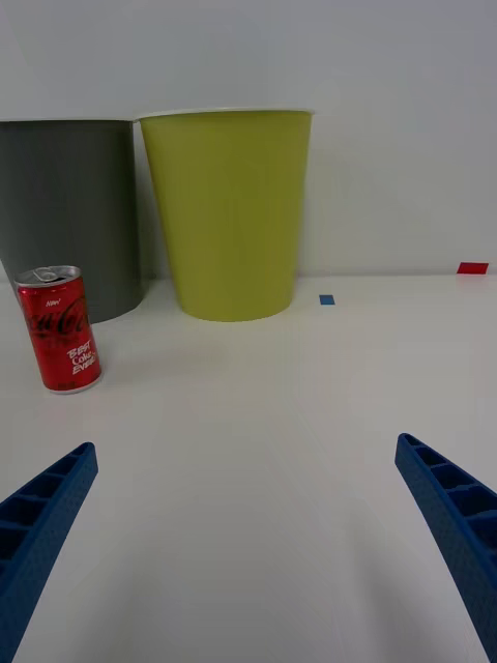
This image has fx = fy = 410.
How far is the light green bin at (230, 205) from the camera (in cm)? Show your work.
Real size ≈ 22.7 cm
Edge pixels: (225, 110), (225, 320)
Apparent size = 320 − 110 = 210 px
Depth = focal length × real size ÷ apparent size = 410 × 22.7 ÷ 210 = 44.3 cm
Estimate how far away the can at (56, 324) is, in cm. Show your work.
Real size ≈ 11.2 cm
Edge pixels: (45, 267), (71, 392)
Apparent size = √((71 − 45)² + (392 − 267)²) = 128 px
Depth = focal length × real size ÷ apparent size = 410 × 11.2 ÷ 128 = 35.9 cm
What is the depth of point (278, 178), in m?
0.43
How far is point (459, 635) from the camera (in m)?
0.18
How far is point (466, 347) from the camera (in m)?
0.42
